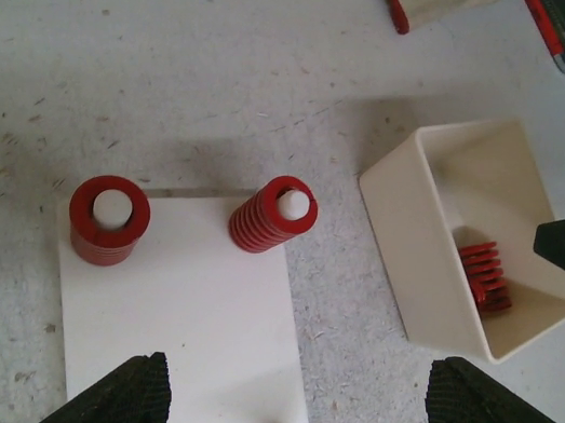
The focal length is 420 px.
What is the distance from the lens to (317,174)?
11.64 inches

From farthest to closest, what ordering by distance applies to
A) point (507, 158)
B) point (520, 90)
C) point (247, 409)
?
point (520, 90) → point (507, 158) → point (247, 409)

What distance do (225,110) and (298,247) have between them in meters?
0.10

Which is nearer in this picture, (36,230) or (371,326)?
(36,230)

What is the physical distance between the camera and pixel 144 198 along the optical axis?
0.17 meters

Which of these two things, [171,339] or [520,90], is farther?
[520,90]

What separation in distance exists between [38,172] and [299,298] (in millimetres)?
162

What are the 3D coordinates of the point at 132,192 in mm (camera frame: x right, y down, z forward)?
(-60, -7, 171)

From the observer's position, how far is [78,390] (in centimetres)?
19.3

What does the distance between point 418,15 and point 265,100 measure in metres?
0.18

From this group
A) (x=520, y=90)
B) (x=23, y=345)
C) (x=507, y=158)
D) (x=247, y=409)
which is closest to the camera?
(x=23, y=345)

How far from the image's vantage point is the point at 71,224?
16.6 cm

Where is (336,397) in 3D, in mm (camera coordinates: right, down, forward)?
(34, 118, 259)

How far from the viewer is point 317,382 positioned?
0.839 ft

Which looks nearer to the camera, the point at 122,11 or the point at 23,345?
the point at 23,345

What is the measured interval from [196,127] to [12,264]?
0.12 m

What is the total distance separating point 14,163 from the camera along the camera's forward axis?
217 mm

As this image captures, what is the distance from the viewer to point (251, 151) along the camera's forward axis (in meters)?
0.28

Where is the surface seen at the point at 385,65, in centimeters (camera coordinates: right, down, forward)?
(8.6, -12.2, 35.4)

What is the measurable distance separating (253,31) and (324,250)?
0.531 ft

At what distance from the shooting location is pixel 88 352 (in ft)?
0.65

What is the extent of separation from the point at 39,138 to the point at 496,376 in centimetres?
35.6

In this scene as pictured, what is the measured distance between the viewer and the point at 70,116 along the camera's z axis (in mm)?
235
